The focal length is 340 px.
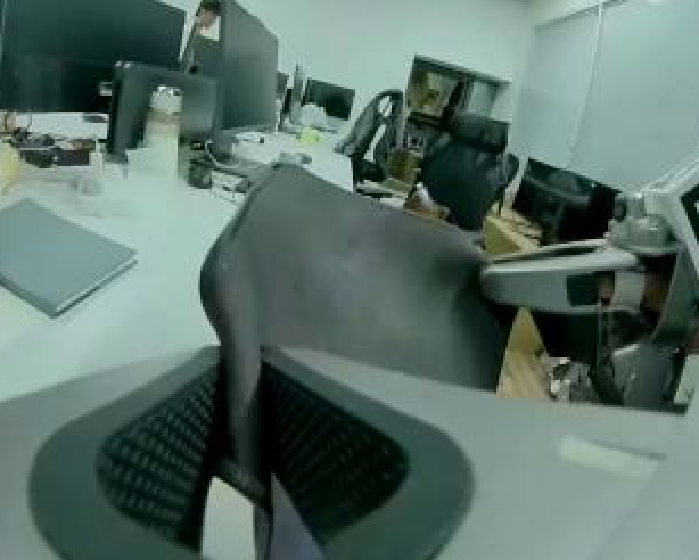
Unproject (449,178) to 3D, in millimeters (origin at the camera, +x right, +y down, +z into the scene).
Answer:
(534, -497, 1773)

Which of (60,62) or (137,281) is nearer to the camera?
(137,281)

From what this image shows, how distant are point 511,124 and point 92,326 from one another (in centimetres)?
425.1

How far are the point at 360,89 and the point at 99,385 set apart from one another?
3.976 m

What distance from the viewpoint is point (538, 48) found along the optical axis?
306.9 cm

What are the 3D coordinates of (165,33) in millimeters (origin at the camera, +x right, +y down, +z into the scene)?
(-529, -741, 745)

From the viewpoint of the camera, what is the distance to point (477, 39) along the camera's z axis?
332.2 centimetres

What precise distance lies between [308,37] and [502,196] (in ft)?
9.426

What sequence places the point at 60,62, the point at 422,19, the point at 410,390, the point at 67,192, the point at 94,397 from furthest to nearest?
the point at 422,19 > the point at 60,62 > the point at 67,192 > the point at 410,390 > the point at 94,397

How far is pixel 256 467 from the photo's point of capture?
0.111 meters

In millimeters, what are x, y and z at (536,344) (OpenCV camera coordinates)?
(1079, 404, 2066)

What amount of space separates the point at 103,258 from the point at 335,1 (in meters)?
3.977

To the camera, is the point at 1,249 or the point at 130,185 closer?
the point at 1,249

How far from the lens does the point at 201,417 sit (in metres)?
0.098

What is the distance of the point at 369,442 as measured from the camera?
3.02 inches

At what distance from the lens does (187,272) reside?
1.367 feet

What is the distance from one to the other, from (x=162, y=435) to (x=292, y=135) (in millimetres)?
2047

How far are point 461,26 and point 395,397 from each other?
4386 millimetres

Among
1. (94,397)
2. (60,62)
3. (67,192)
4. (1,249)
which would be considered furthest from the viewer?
(60,62)

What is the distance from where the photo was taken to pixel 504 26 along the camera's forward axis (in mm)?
3267

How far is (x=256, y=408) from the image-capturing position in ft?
0.363

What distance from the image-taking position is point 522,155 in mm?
3265
